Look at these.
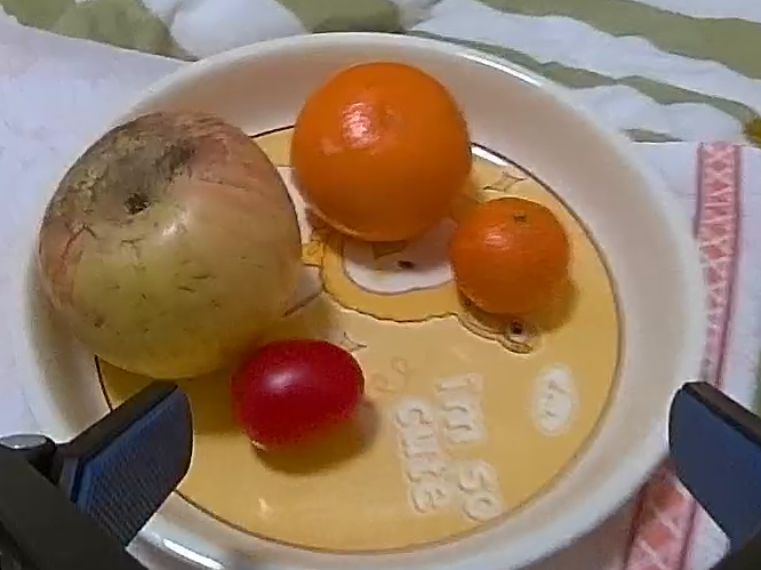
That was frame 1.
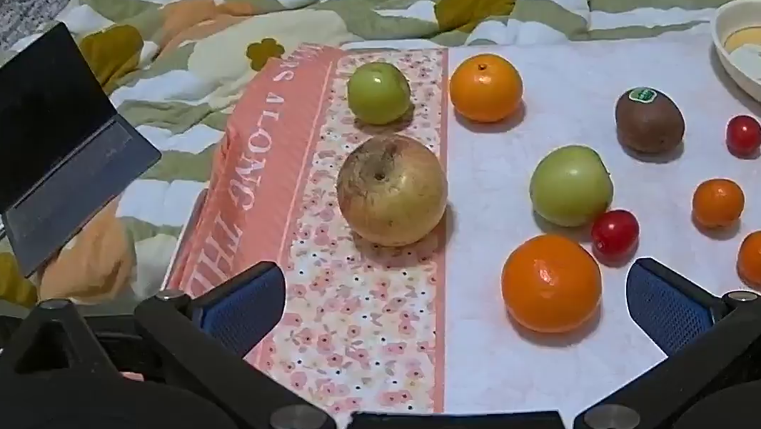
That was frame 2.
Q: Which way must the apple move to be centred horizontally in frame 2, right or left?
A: Left.
